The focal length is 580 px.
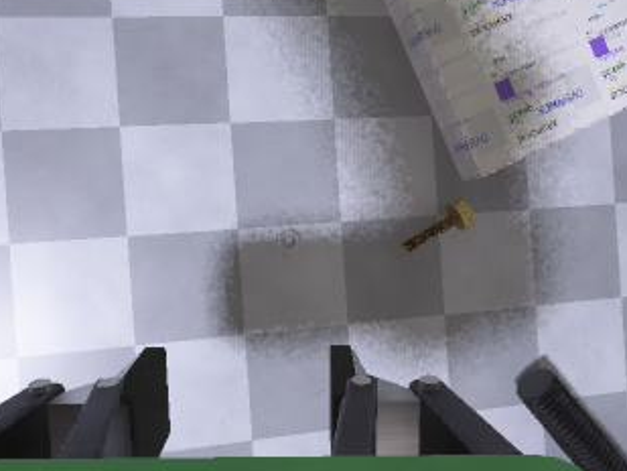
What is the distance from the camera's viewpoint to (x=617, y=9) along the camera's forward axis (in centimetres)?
26.8

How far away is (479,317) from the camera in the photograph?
0.28m

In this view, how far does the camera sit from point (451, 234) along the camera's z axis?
27.7cm

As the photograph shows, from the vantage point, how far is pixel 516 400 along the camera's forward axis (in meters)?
0.28

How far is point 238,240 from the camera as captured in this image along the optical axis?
0.26 m

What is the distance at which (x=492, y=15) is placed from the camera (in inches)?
10.13

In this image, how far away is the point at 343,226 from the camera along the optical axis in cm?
26.8

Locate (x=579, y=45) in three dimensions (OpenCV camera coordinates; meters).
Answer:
(0.122, -0.087, 0.265)

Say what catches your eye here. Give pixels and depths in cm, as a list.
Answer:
- box [542,11]: 26.2 cm
- bolt [435,230]: 26.5 cm
- nut [293,236]: 25.8 cm

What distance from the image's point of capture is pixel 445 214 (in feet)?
0.91
